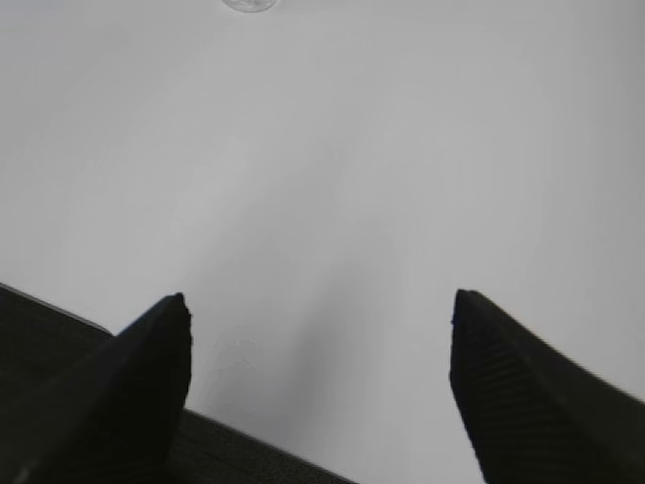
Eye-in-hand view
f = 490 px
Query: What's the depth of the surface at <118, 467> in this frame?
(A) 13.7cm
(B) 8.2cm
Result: (B)
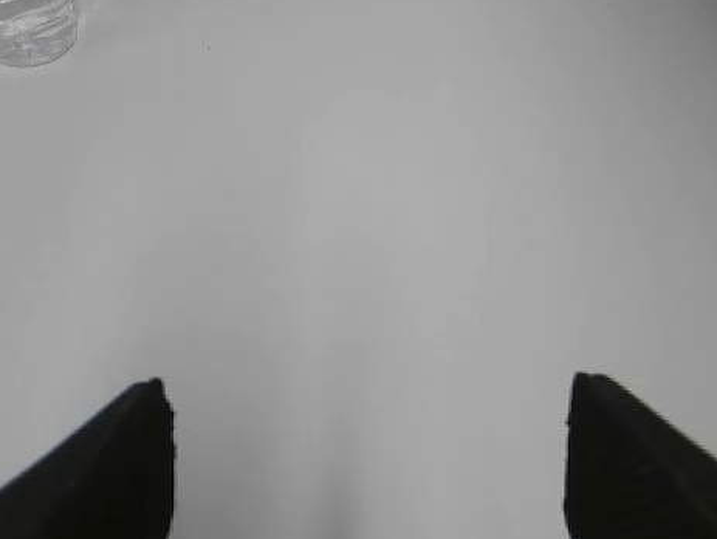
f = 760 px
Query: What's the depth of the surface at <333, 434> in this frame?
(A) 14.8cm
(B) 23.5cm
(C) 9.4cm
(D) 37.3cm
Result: (D)
